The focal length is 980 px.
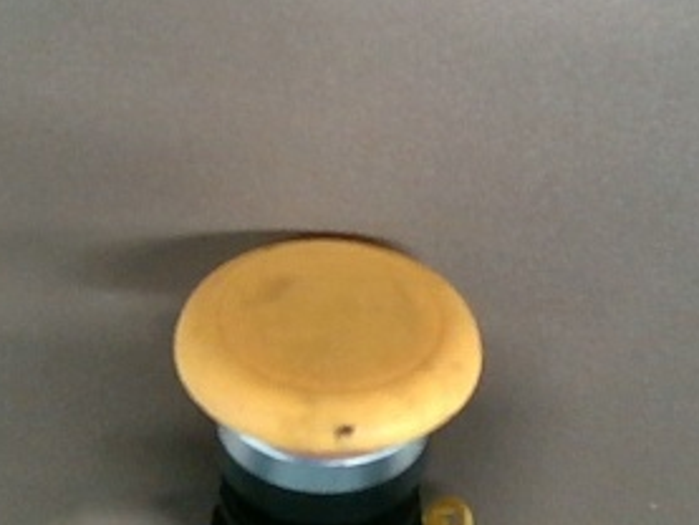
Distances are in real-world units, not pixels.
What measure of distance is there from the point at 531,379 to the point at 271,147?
56mm

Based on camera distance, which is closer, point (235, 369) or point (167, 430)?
point (235, 369)

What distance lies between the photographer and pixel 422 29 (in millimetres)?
124

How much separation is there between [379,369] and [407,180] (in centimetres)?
3.0

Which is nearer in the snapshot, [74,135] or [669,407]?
[74,135]

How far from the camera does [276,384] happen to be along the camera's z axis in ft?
0.384

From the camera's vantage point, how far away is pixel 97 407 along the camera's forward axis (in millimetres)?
156

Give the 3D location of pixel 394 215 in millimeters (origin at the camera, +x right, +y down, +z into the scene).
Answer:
(6, -7, 139)

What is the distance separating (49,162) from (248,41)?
3.3cm

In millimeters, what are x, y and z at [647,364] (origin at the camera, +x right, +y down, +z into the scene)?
(47, 16, 153)

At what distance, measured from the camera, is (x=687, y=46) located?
0.126 meters

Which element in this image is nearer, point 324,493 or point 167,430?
point 324,493

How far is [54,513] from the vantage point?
0.168 metres

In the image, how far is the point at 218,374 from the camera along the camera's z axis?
119mm

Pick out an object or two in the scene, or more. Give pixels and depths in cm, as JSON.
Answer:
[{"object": "button", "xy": [329, 415], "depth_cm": 11.5}]

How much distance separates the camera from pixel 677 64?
12.7 cm

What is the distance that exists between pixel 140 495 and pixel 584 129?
0.310 feet

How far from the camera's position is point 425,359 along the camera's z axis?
121mm
